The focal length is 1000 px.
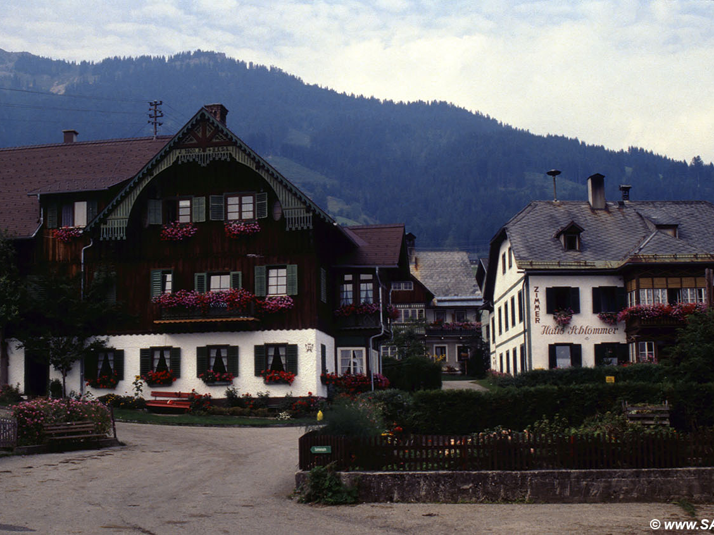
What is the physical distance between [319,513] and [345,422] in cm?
338

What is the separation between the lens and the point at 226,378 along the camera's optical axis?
41695 millimetres

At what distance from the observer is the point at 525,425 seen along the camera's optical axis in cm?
2948

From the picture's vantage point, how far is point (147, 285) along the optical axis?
43.0 metres

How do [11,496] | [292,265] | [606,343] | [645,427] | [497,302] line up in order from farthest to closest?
[497,302] > [606,343] > [292,265] > [645,427] > [11,496]

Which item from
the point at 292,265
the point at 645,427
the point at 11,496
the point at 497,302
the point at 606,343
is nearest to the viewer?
the point at 11,496

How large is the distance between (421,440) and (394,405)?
8.99 m

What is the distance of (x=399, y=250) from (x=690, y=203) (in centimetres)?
2174

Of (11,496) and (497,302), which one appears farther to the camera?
(497,302)

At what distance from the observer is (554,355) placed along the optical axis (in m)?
49.6

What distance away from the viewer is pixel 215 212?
4270cm

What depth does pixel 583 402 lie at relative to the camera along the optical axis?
29.9 m

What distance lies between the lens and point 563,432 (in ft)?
85.8

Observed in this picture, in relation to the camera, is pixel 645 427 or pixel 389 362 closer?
pixel 645 427

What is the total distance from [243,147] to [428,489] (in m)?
22.9

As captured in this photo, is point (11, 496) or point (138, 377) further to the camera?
point (138, 377)

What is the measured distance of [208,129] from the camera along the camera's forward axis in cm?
4154

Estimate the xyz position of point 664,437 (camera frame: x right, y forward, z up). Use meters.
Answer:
(6.56, 21.35, -3.64)

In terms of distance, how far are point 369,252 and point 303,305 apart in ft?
16.0

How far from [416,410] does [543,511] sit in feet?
34.4

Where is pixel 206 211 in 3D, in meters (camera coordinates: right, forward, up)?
(-6.44, 42.80, 2.39)

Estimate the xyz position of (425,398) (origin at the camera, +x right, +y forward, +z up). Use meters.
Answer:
(2.03, 29.91, -3.90)

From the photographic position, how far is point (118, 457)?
27.4 meters
